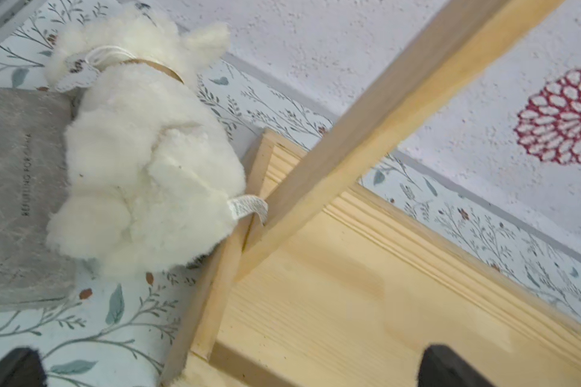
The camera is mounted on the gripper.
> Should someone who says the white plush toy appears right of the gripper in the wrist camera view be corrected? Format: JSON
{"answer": "yes"}
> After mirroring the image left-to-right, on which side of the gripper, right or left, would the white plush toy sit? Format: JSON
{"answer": "right"}
